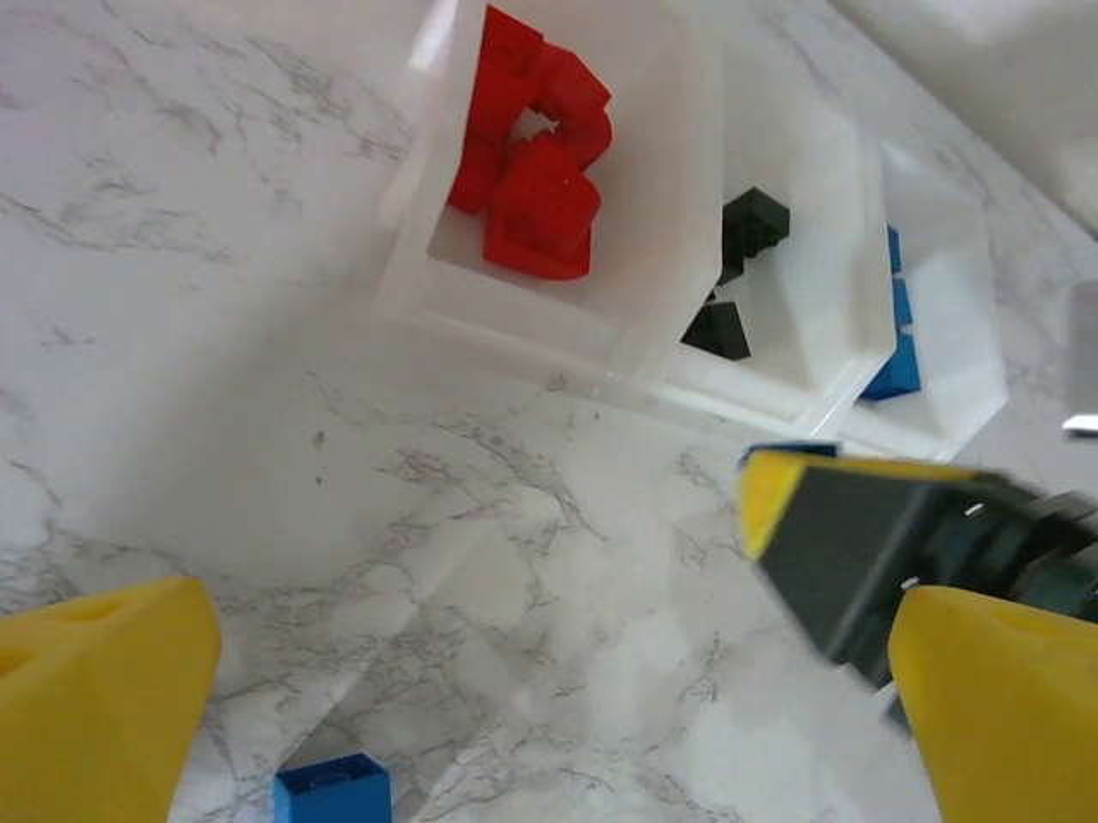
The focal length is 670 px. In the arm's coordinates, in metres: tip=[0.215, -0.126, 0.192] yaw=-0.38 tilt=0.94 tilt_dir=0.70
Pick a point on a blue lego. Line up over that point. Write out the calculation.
Blue lego: pixel (345, 789)
Spot straight below the gripper: (287, 604)
Gap right in the image ≈ 0.017 m
Gap up in the image ≈ -0.057 m
Image right, in the arm's axes = (cos(yaw), sin(yaw)) = (cos(-0.38), sin(-0.38)) = (0.929, -0.371)
Image up, in the arm's axes = (-sin(yaw), cos(yaw)) = (0.371, 0.929)
Move = gap right * image right + gap up * image up = 0.017 * (0.929, -0.371) + (-0.057) * (0.371, 0.929) = (-0.005, -0.059) m
Target = tip + move = (0.215, -0.126) + (-0.005, -0.059) = (0.210, -0.185) m
Length of the move = sqrt((-0.005)^2 + (-0.059)^2) = 0.059 m
Lined up before moving (within 0.02 m)? 0.059 >= 0.02, so no
